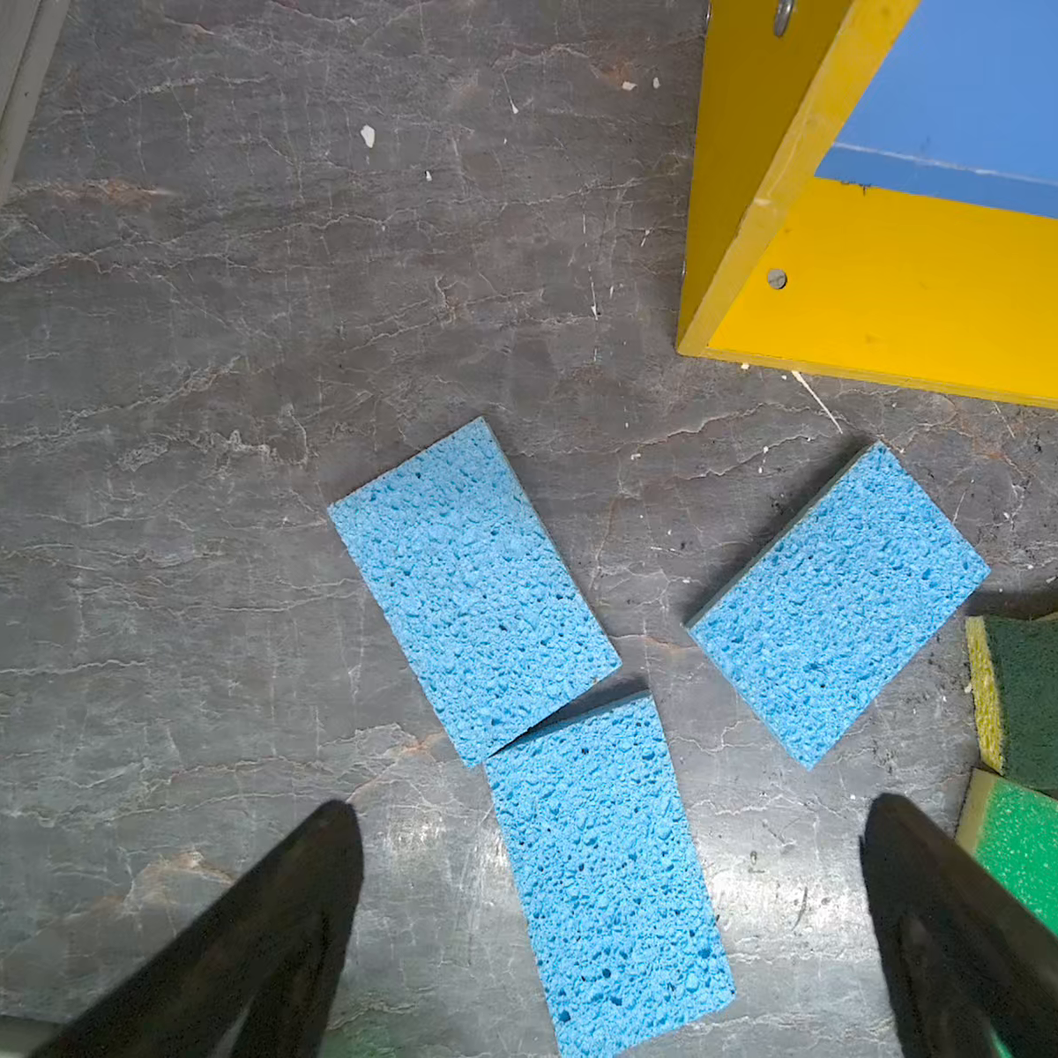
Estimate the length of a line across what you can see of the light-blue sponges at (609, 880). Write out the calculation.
Actual size ≈ 7.4 cm
Opposite edges: (521, 905), (696, 856)
Size in pixels = √((696 - 521)² + (905 - 856)²) = 182 px
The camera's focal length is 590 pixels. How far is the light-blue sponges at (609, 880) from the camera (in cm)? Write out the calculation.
Distance from the camera = focal length × actual size / size in pixels = 590 × 7.4 / 182 = 24.0 cm
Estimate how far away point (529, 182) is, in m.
0.289
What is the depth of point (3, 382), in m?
0.261
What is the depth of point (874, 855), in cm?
9.4
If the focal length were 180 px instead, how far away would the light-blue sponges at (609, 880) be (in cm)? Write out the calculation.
Distance from the camera = focal length × actual size / size in pixels = 180 × 7.4 / 182 = 7.3 cm
